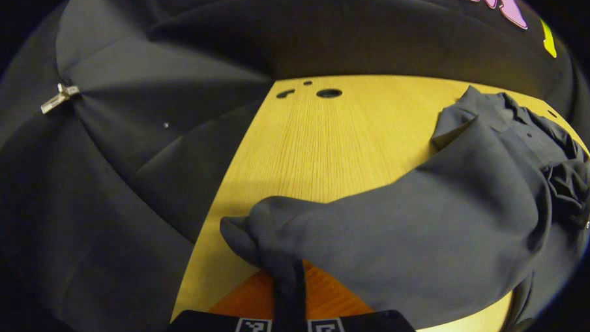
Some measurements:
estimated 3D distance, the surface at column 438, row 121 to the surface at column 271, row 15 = 403 mm.
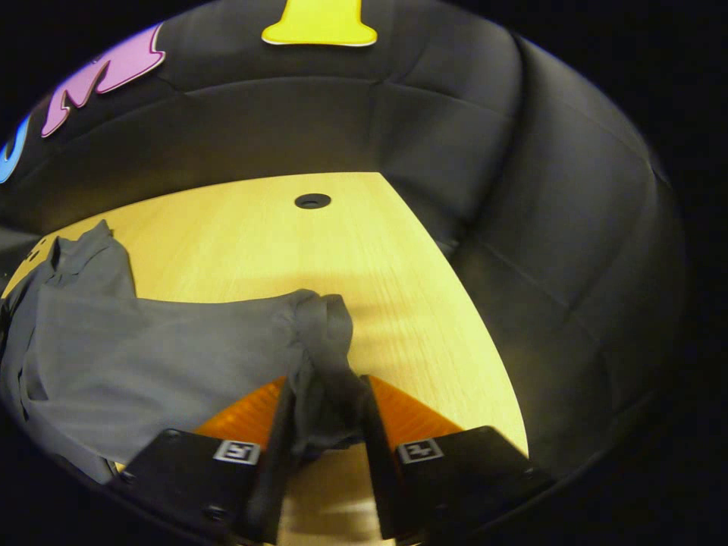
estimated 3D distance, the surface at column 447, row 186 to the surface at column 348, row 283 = 351 mm.
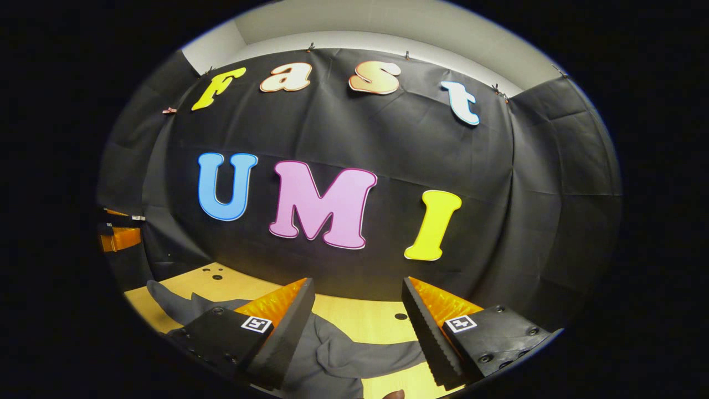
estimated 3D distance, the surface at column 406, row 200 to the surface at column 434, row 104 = 404 mm.
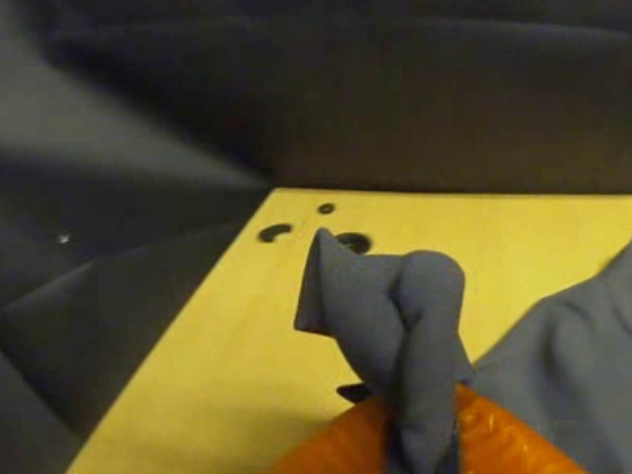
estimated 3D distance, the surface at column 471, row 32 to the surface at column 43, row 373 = 733 mm.
